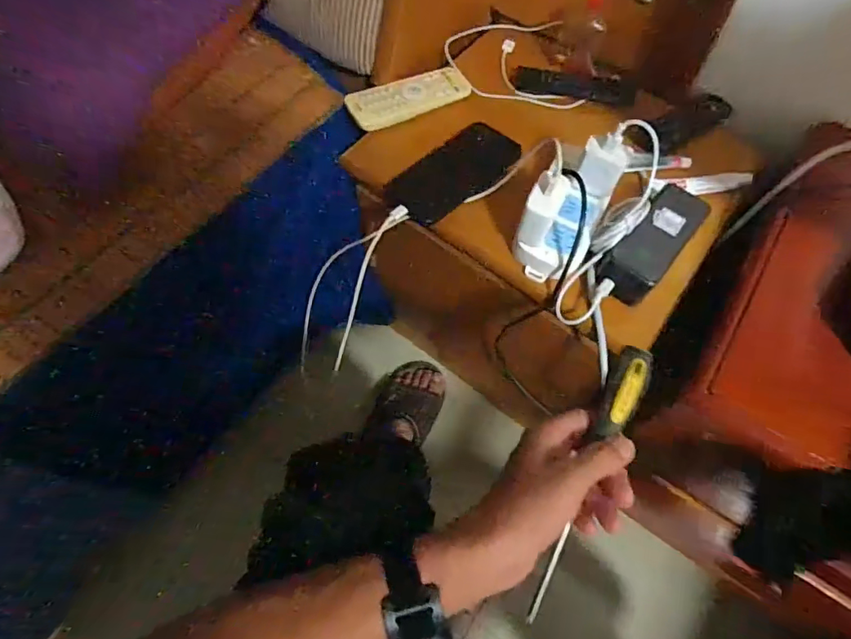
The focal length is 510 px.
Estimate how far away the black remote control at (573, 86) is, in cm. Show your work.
Edge pixels: (510, 76), (635, 96)
True size across the view ≈ 16.5 cm
Apparent size = √((635 - 510)² + (96 - 76)²) = 127 px
Depth = focal length × true size / apparent size = 510 × 16.5 / 127 = 66.3 cm
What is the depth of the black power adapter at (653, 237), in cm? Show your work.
Edge pixels: (697, 196), (612, 295)
True size across the view ≈ 13.6 cm
Apparent size = √((697 - 612)² + (295 - 196)²) = 130 px
Depth = focal length × true size / apparent size = 510 × 13.6 / 130 = 53.4 cm
